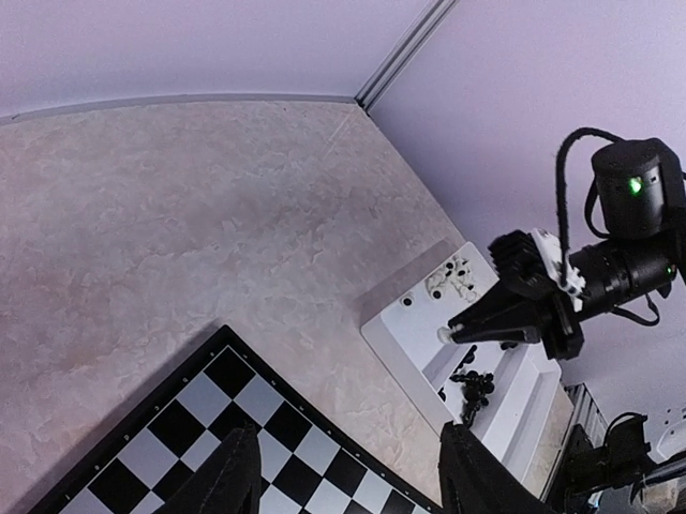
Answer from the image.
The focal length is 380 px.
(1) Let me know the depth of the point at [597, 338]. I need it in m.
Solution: That's 0.584 m.
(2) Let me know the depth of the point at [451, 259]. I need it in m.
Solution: That's 0.547 m.
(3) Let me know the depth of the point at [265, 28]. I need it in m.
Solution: That's 0.455 m.
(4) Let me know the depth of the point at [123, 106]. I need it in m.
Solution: That's 0.398 m.
